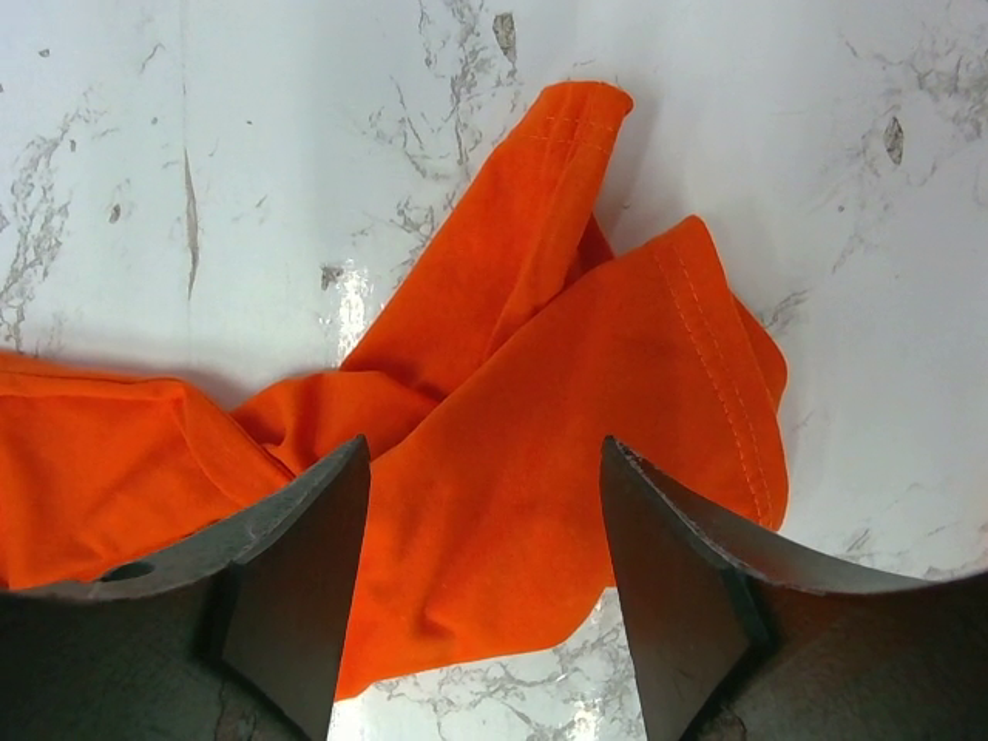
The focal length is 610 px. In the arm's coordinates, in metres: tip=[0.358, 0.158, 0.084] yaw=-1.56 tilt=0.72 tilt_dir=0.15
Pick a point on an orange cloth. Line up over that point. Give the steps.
Orange cloth: at (522, 346)
Going straight down, the gripper lands at: (498, 421)
Offset right in the image ≈ 0.007 m
Offset up in the image ≈ 0.023 m
Image right, in the arm's axes = (cos(yaw), sin(yaw)) = (cos(-1.56), sin(-1.56)) = (0.011, -1.000)
Image up, in the arm's axes = (-sin(yaw), cos(yaw)) = (1.000, 0.011)
Move = offset right × image right + offset up × image up = 0.007 × (0.011, -1.000) + 0.023 × (1.000, 0.011) = (0.023, -0.007) m
Target = tip + move = (0.358, 0.158) + (0.023, -0.007) = (0.381, 0.151) m
Length of the move = √(0.023² + (-0.007)²) = 0.024 m
Lined up before moving (within 0.02 m)? 0.024 ≥ 0.02, so no
